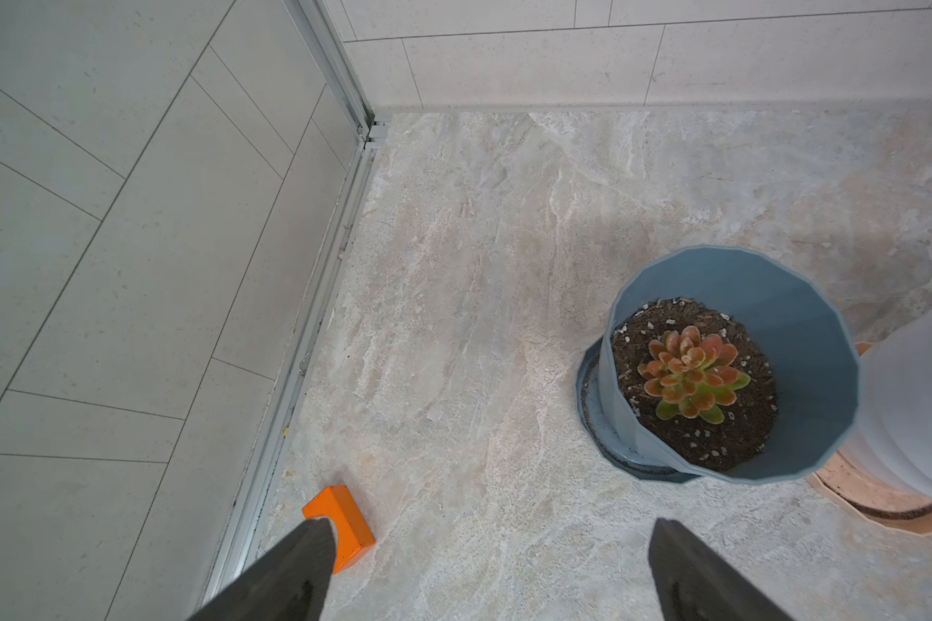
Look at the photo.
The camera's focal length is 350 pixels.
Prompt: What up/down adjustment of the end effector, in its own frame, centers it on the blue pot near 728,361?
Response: 3.6 centimetres down

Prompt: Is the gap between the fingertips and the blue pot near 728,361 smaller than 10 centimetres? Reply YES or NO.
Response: NO

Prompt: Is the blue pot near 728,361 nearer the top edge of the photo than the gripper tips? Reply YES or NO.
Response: YES

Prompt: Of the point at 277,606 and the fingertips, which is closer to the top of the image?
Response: the fingertips

